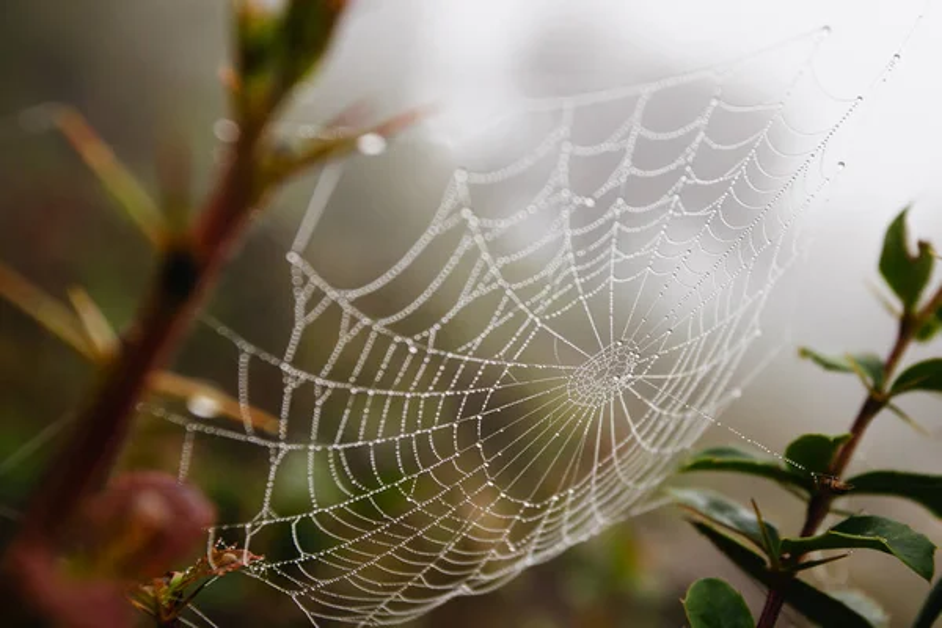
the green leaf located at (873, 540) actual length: 24 millimetres
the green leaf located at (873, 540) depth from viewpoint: 148 millimetres
